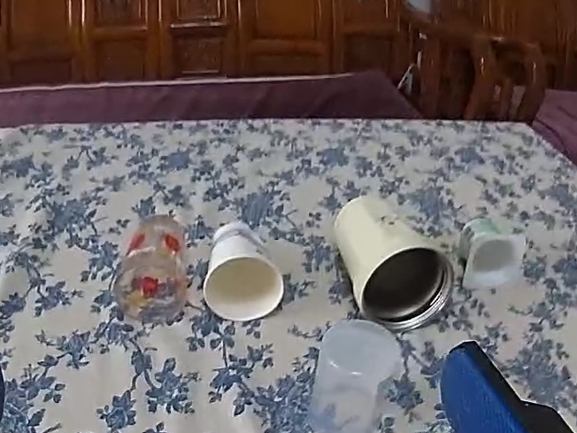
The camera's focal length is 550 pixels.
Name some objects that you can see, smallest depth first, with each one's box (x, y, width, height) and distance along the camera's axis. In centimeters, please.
white paper cup: [204, 221, 80, 100], 48.5 cm
clear glass cup: [113, 215, 75, 107], 50.2 cm
white paper cup: [460, 217, 67, 71], 51.2 cm

